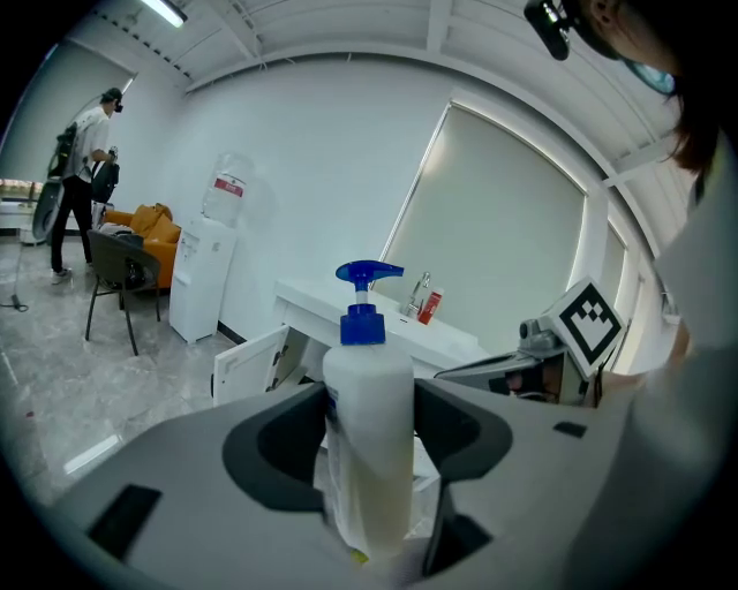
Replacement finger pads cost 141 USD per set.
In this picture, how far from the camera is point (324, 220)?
roughly 104.3 centimeters
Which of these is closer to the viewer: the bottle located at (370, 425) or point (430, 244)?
the bottle located at (370, 425)
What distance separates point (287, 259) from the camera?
roughly 106.5 centimeters
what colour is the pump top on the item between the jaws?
It's blue.
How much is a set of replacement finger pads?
A set costs 141 USD.
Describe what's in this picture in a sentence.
A gripper holds a pump bottle in a white-walled room with a sink counter, a water dispenser, a chair and two people wearing head-mounted gear.
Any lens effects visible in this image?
Yes, it has strong fisheye distortion with dark corners.
